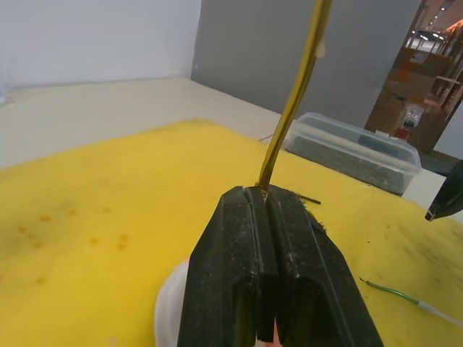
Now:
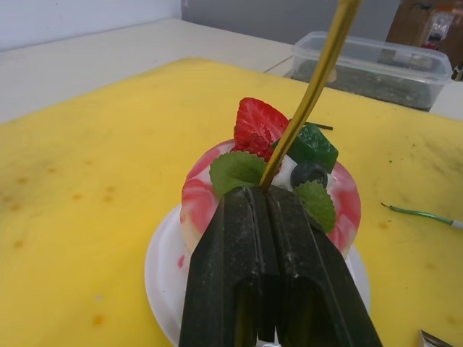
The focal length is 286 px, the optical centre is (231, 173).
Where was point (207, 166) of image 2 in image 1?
hidden
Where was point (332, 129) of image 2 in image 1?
[320, 203]
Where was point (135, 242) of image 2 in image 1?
[146, 291]
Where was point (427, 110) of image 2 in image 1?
[400, 195]
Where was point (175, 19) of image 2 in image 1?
[185, 78]
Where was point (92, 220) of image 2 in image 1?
[108, 266]
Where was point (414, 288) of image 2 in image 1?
out of view
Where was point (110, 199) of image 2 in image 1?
[124, 247]
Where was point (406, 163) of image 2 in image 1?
[382, 242]
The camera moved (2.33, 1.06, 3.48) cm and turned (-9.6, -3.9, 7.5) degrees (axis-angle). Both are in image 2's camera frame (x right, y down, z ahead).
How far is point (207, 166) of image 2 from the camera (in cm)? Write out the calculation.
Match in image 1: hidden, so can't triangulate
Depth ≈ 12.7 cm
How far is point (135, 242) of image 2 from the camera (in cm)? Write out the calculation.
Match in image 1: (146, 291)
Lens distortion: small
Without the rotation = (146, 291) rotated by (9.6, 3.9, -7.5) degrees = (183, 245)
Disparity in x = 183 − 135 = 48 px
Pixels from centre = 183 − 231 = -48 px
Depth = (focal length × move right − pixels from centre × move ahead) / disparity = (286 × 2.33 − (-48) × 3.48) / 48 = (666.38 − (-167.04)) / 48 = 833.42 / 48 = 17.4 cm
